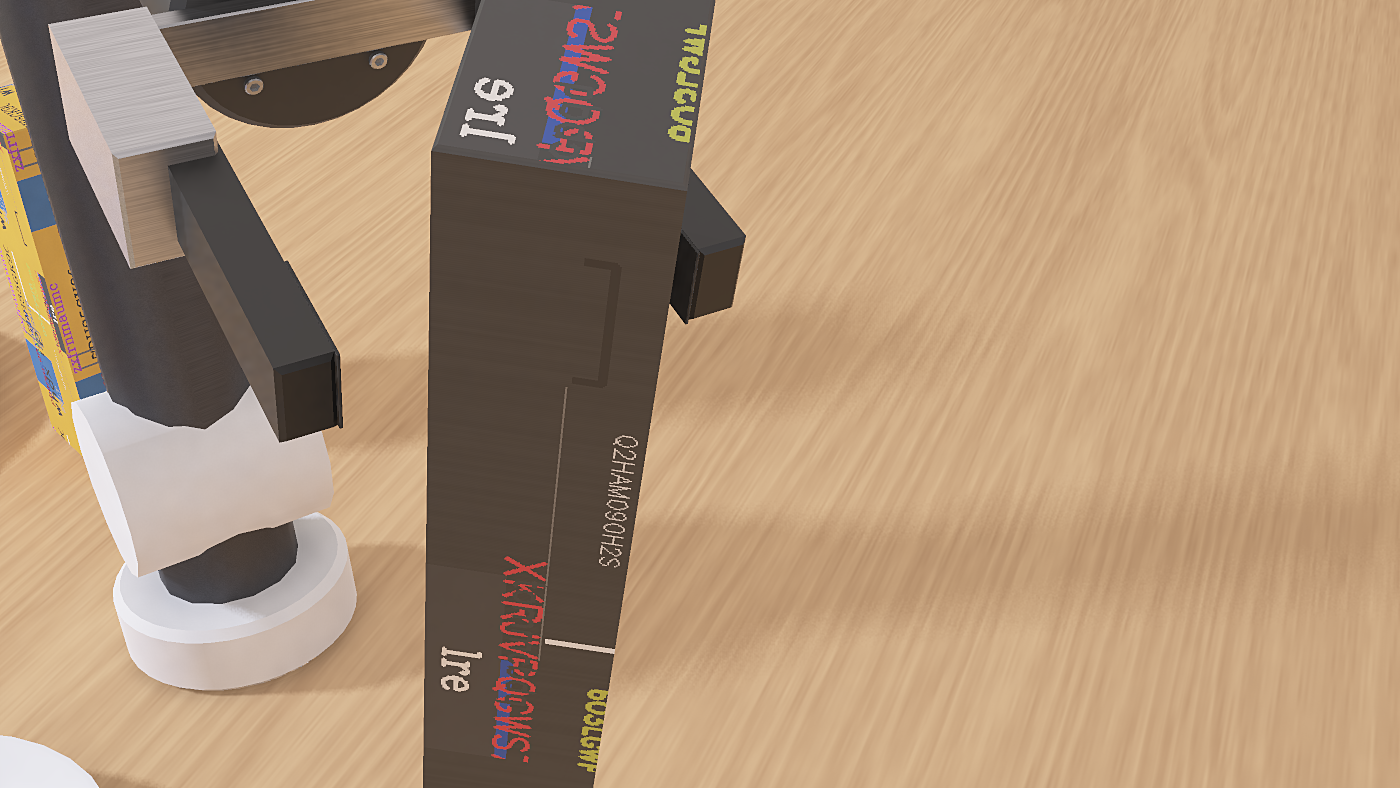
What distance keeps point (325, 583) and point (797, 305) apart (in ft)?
1.27

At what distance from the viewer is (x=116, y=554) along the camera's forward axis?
2.754 feet

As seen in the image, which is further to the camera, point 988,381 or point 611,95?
point 988,381

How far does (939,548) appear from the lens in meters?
0.81

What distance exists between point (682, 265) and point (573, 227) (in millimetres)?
118

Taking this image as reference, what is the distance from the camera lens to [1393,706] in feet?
2.29

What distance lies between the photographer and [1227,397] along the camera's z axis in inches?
35.92

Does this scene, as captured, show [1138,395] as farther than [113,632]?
Yes

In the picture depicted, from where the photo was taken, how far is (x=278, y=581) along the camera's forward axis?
2.475 feet

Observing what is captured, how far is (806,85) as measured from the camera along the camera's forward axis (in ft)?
4.44

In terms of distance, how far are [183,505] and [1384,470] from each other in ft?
1.94

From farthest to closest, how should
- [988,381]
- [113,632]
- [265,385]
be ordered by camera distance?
[988,381]
[113,632]
[265,385]

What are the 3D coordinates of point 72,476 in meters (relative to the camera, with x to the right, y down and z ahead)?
(-0.346, 0.045, 0.904)

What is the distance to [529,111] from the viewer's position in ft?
0.82

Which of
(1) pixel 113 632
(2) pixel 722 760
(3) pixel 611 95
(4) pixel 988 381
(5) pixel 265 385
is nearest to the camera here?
(3) pixel 611 95

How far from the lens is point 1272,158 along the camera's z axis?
1182 mm

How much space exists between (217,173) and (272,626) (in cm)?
41.5

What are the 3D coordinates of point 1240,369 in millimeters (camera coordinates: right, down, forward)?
(308, -14, 937)

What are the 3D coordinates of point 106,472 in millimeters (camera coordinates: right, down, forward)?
(-250, 33, 692)

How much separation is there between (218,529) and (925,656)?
12.52 inches

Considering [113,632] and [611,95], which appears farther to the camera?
[113,632]

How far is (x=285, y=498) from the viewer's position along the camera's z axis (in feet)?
2.38

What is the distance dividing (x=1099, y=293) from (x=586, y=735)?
2.423ft
